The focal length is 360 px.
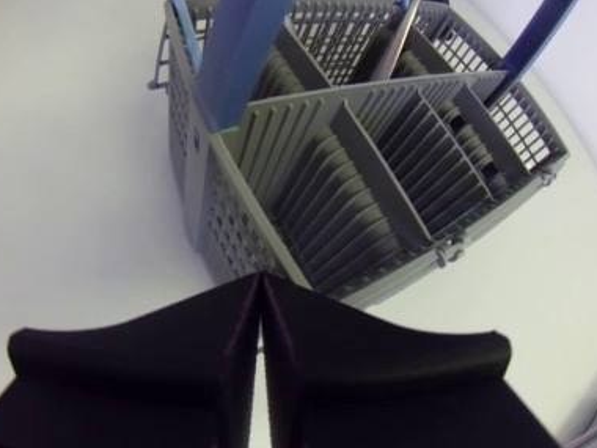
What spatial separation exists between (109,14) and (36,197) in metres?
0.211

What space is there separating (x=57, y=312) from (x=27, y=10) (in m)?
0.325

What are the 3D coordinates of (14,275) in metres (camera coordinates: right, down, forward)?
(-0.170, 0.037, 0.166)

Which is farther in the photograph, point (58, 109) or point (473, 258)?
point (473, 258)

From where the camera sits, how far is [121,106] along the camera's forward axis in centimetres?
23.7

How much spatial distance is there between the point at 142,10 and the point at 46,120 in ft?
0.537

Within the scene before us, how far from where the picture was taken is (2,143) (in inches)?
7.56

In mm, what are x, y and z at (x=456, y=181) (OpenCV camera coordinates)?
(91, -22, 191)

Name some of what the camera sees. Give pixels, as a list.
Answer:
- single grey basket [233,220]

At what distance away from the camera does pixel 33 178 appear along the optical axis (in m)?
0.193

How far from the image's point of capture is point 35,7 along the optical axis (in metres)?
0.252

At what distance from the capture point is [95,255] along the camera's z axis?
0.190 metres

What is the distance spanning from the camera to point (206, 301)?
7.2cm

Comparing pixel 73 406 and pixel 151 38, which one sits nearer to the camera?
pixel 73 406

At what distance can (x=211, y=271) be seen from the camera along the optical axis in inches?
8.25

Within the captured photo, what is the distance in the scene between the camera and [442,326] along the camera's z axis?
9.61 inches

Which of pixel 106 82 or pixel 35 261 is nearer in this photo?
pixel 35 261

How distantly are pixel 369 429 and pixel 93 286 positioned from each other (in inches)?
7.55
